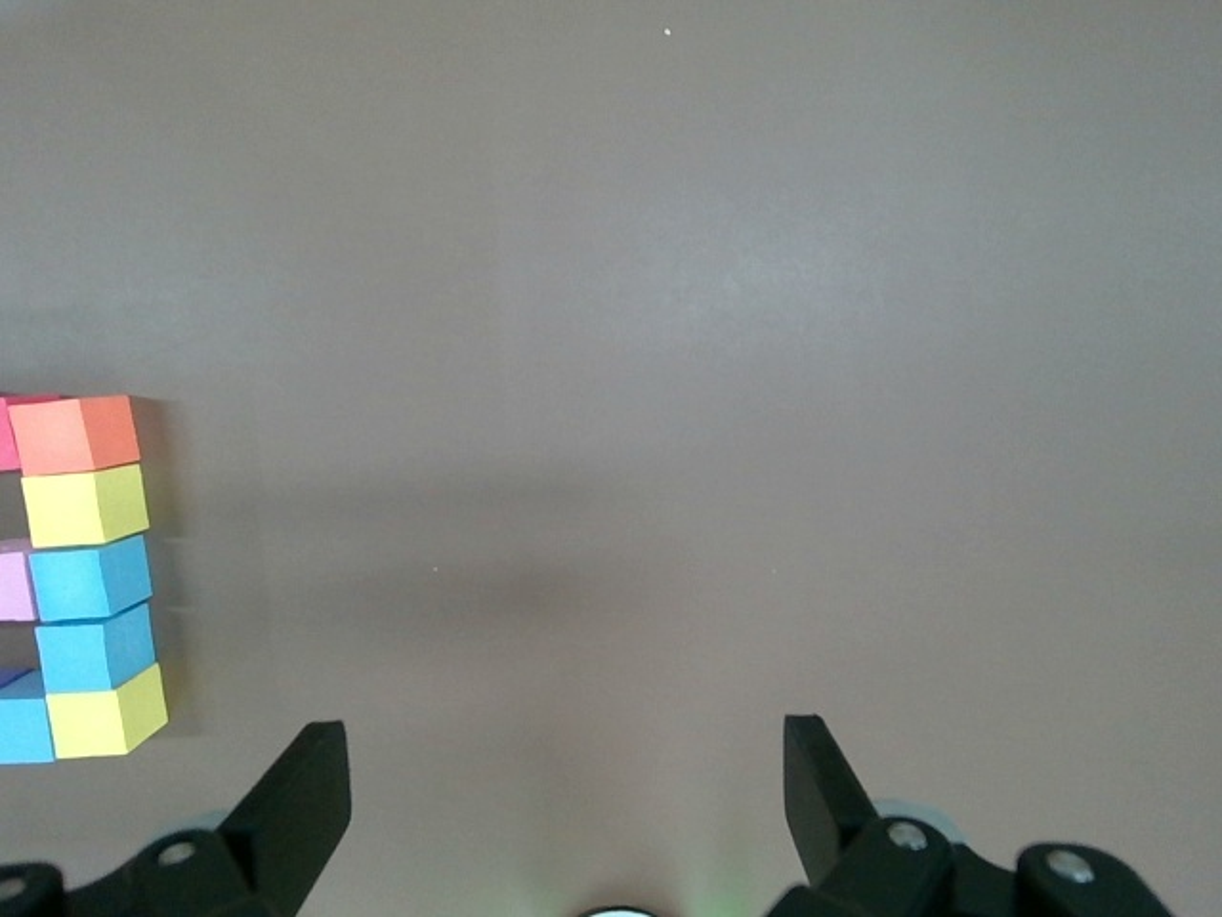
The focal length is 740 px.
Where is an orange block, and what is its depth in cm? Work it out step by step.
Position in the image: (73, 434)
Opposite edges: (70, 399), (78, 471)
Size in the image = √((78 − 70)² + (471 − 399)²) = 72 px
True size ≈ 6.0 cm
Distance = focal length × true size / size in the image = 740 × 6.0 / 72 = 61.7 cm
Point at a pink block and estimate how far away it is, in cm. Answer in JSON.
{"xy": [10, 463], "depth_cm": 60.8}
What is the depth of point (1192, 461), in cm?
64.1
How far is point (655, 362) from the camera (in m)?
0.644
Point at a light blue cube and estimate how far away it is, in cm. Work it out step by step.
Position in the image: (83, 583)
Opposite edges: (86, 547), (97, 617)
Size in the image = √((97 − 86)² + (617 − 547)²) = 71 px
True size ≈ 6.1 cm
Distance = focal length × true size / size in the image = 740 × 6.1 / 71 = 63.6 cm
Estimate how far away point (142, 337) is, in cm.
65.4
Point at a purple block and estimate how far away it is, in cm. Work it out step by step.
Position in the image: (14, 553)
Opposite edges: (18, 539), (18, 619)
Size in the image = 619 − 539 = 80 px
True size ≈ 6.8 cm
Distance = focal length × true size / size in the image = 740 × 6.8 / 80 = 62.9 cm
